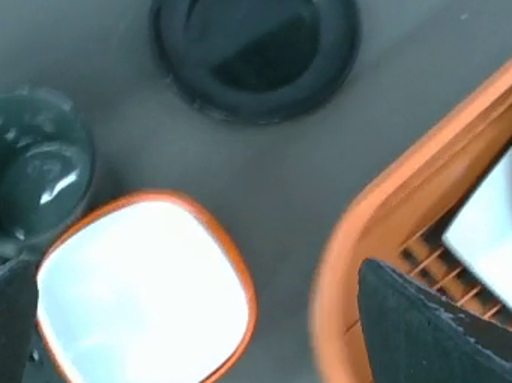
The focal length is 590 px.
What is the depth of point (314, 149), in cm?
41.1
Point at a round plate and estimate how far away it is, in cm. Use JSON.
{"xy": [252, 29], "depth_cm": 42.9}
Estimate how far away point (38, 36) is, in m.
0.44
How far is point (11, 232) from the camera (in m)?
0.38
